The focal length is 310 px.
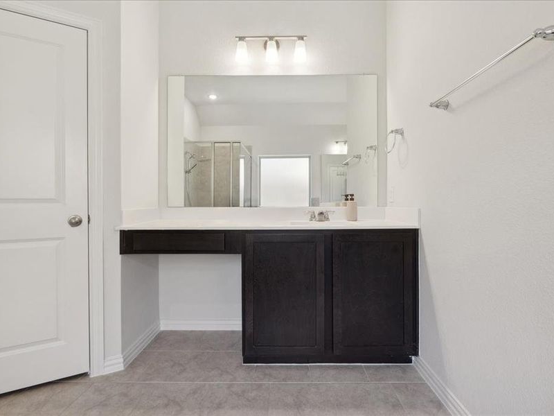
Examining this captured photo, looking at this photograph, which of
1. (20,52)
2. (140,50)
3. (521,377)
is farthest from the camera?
(140,50)

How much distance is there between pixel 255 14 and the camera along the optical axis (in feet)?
7.74

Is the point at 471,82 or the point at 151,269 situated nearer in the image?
the point at 471,82

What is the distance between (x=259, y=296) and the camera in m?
1.79

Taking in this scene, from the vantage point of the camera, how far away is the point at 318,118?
93.6 inches

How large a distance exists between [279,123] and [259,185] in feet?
1.67

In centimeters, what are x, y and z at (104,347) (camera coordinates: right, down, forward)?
(-98, 79, 176)

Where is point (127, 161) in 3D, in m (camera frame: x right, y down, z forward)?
(-0.92, -0.29, 1.92)

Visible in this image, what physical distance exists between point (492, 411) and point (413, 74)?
1709 mm

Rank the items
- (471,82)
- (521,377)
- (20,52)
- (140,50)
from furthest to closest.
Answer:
(140,50)
(20,52)
(471,82)
(521,377)

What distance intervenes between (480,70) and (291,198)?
1455 mm

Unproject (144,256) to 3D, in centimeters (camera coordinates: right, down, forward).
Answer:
(-93, 34, 218)

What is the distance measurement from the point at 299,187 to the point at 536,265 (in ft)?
5.22

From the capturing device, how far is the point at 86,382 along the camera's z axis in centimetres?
169

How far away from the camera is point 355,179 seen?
7.71ft

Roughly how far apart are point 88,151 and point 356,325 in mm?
1799

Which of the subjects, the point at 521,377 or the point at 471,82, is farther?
the point at 471,82

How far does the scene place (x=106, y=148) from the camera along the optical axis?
5.73ft

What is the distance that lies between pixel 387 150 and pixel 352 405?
165 centimetres

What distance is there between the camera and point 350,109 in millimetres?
2369

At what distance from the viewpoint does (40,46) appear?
1.62 meters

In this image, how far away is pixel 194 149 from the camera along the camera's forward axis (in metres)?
2.38

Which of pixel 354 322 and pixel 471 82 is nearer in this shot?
pixel 471 82
